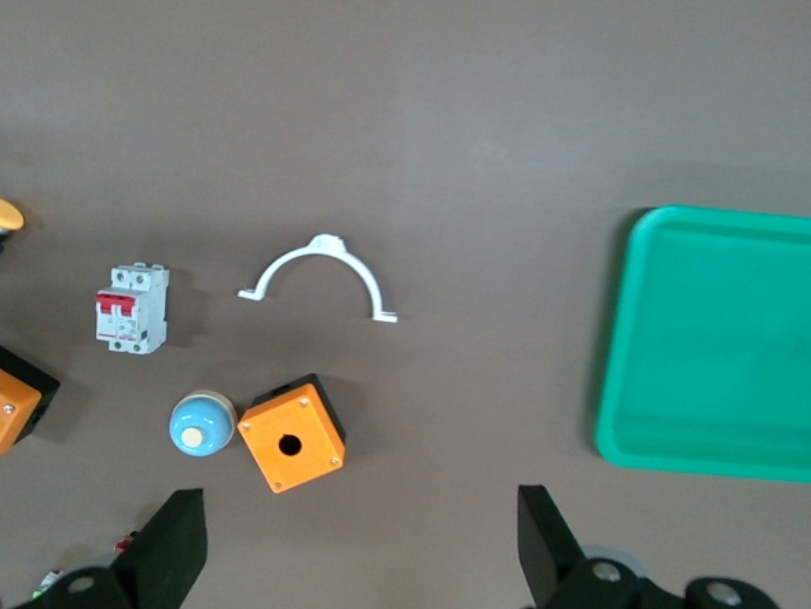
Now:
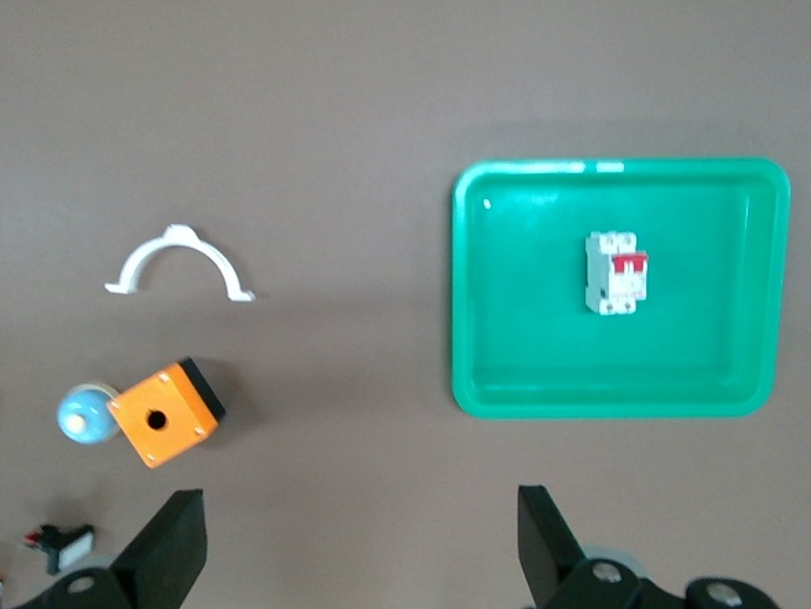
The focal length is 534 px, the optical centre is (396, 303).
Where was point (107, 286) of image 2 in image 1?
[241, 292]
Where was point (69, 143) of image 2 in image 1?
[213, 129]
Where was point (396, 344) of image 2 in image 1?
[538, 381]
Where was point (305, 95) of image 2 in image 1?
[484, 108]
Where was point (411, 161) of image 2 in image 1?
[586, 193]
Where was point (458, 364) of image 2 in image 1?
[607, 411]
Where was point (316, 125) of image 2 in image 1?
[491, 142]
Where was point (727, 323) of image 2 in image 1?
out of view
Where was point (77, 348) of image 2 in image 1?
[193, 352]
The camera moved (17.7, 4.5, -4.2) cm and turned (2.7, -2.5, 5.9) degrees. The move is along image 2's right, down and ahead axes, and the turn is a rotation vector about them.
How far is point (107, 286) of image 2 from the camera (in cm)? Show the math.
In image 1: (241, 292)
Lens distortion: small
With the camera's turn undone = (241, 292) rotated by (-2.7, 2.5, -5.9) degrees = (267, 332)
Shift in x = 267 − 107 = 160 px
Pixels from centre = 267 − 396 = -129 px
Depth = (focal length × move right − pixels from centre × move ahead) / shift = (534 × 17.7 − (-129) × (-4.2)) / 160 = (9451.8 − 541.8) / 160 = 8910 / 160 = 55.7 cm
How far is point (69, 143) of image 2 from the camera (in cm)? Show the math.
In image 1: (213, 129)
Lens distortion: small
With the camera's turn undone = (213, 129) rotated by (-2.7, 2.5, -5.9) degrees = (226, 177)
Shift in x = 226 − 69 = 157 px
Pixels from centre = 226 − 396 = -170 px
Depth = (focal length × move right − pixels from centre × move ahead) / shift = (534 × 17.7 − (-170) × (-4.2)) / 157 = (9451.8 − 714) / 157 = 8737.8 / 157 = 55.7 cm
